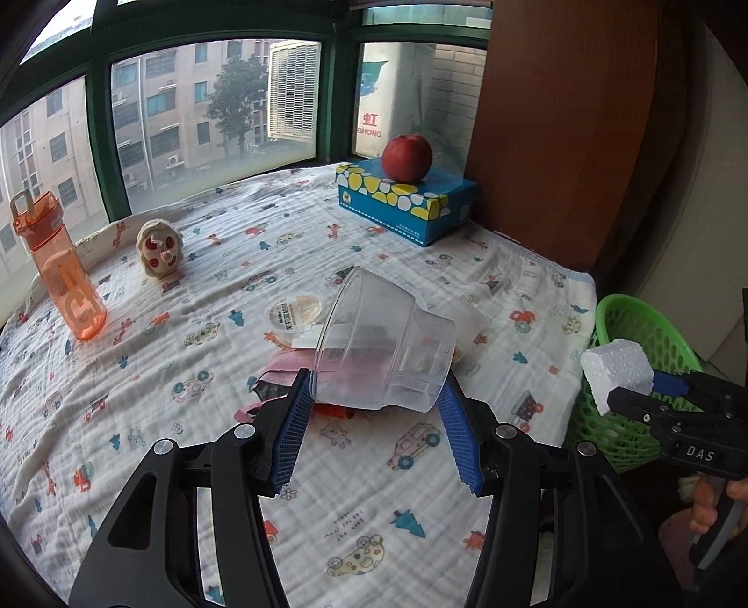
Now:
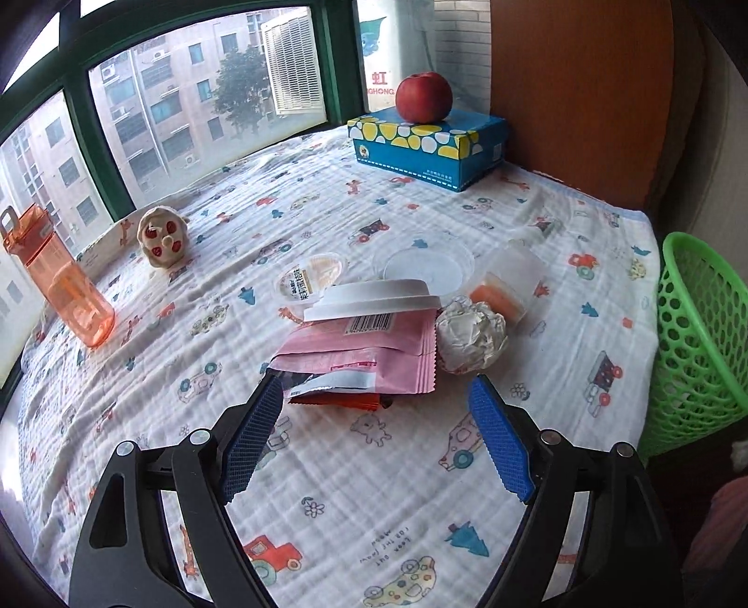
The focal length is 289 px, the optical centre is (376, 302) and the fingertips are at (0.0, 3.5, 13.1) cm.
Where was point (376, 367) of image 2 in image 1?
[346, 387]
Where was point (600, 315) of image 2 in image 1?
[530, 362]
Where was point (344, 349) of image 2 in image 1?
[322, 371]
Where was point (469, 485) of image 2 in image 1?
[410, 482]
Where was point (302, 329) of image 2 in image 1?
[287, 353]
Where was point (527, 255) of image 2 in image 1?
[471, 310]
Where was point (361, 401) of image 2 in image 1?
[333, 411]
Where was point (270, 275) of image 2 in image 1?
[258, 303]
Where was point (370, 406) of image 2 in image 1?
[338, 416]
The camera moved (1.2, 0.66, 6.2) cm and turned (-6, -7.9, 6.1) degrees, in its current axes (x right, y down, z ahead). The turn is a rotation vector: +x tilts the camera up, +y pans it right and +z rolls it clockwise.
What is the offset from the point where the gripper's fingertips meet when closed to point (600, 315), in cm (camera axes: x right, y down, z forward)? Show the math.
Match in image 1: (530, 362)
Lens distortion: too large to triangulate
Depth ≈ 20.6 cm
Right of the camera ≈ 20.6 cm
Down from the camera ≈ 1.3 cm
Offset = (right, down, depth) − fingertips = (20.6, 1.3, 20.6) − (0.0, 3.5, 13.1) = (20.6, -2.2, 7.5) cm
Would closing now pinch that exact spot? no
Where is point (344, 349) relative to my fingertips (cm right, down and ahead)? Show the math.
Match in image 1: (322, 371)
Lens distortion: small
Corrected for the turn = (322, 371) rotated by (6, 7.9, -6.1) degrees = (369, 342)
Disparity in x = 369 − 344 = 25 px
Pixels from centre = 369 − 376 = -7 px
Depth = (focal length × move right − pixels from centre × move ahead) ÷ disparity = (289 × 1.2 − (-7) × 6.2) ÷ 25 = (346.8 − (-43.4)) ÷ 25 = 390.2 ÷ 25 = 15.6 cm
Right of the camera = (x − centre x) × depth ÷ focal length = (344 − 376) × 15.6 ÷ 289 = -1.7 cm
Down from the camera = (y − centre y) × depth ÷ focal length = (349 − 302) × 15.6 ÷ 289 = 2.5 cm
Offset = (right, down, depth) − fingertips = (-1.7, 2.5, 15.6) − (0.0, 3.5, 13.1) = (-1.7, -1.0, 2.5) cm
Would closing now pinch that exact spot? no
